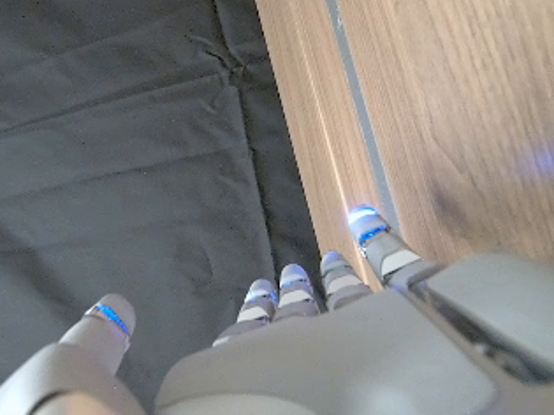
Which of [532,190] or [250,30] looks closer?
[532,190]

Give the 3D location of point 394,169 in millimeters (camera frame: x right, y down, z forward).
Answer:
(69, -21, 259)

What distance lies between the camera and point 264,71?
60.4 cm

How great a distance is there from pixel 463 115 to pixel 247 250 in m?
0.445

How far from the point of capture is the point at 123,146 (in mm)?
587

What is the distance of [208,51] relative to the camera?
0.600 meters

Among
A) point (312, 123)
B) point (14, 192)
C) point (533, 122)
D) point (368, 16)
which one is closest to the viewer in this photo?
point (533, 122)

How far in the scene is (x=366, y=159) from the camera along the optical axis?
0.301 meters

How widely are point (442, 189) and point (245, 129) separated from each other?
16.70 inches

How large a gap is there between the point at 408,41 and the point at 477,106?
5.4 cm

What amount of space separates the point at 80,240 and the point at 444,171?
1.789 ft

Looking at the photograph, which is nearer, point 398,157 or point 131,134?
point 398,157

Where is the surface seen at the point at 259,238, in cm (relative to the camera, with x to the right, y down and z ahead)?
(-3.1, 4.4, 59.8)

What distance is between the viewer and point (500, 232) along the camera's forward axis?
17.6 cm

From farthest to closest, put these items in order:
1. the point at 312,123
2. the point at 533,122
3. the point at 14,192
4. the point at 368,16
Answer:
the point at 14,192 → the point at 312,123 → the point at 368,16 → the point at 533,122

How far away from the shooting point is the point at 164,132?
592 mm

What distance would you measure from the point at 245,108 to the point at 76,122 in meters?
0.270

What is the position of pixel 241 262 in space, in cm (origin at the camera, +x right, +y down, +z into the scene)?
(-5.8, 7.9, 59.5)

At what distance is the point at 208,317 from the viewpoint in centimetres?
58.8

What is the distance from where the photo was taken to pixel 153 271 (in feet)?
1.922

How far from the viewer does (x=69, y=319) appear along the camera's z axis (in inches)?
22.45

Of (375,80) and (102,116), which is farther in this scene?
(102,116)

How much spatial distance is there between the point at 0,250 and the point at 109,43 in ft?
1.171
